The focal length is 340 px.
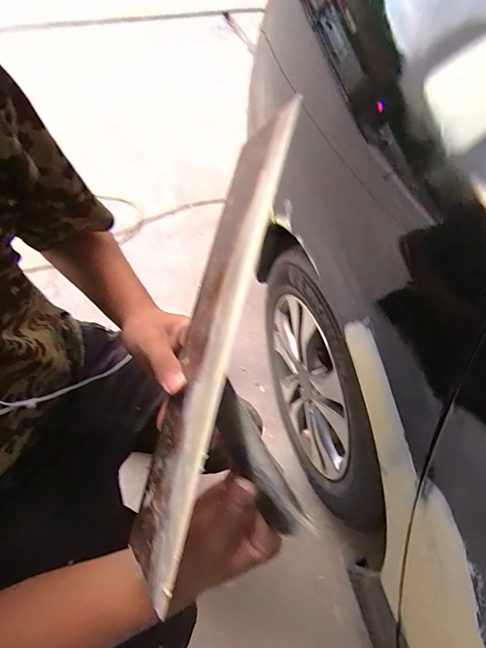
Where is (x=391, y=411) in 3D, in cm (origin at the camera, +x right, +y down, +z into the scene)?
(17.3, 10.2, 39.8)

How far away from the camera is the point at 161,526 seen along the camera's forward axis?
0.801ft

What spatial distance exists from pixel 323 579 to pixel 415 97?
106.4 cm

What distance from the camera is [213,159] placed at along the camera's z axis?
62.07 inches

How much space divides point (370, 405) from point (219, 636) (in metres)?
0.798

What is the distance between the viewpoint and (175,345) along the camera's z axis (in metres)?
0.310

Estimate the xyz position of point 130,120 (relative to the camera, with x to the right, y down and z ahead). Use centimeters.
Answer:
(-54.0, -98.1, 164.3)

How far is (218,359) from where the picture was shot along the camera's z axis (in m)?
0.235

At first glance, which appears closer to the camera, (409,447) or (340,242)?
(409,447)

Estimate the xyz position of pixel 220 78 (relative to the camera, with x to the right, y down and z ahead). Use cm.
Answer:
(-12.1, -133.2, 185.0)

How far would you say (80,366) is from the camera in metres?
0.513

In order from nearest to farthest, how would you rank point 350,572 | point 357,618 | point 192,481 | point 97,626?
point 192,481 < point 97,626 < point 350,572 < point 357,618

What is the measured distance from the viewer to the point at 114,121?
164.3 cm

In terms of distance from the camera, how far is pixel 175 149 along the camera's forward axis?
5.359 ft

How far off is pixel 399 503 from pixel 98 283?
1.465 ft

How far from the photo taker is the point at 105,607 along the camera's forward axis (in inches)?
11.33

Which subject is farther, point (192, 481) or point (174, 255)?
point (174, 255)

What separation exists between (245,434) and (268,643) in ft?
3.003

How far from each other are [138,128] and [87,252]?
1.567 m

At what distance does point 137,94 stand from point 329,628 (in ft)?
7.019

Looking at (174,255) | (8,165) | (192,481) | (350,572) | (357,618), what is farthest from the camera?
(174,255)

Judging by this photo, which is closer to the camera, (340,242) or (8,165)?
(8,165)

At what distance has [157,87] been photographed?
1.657 m
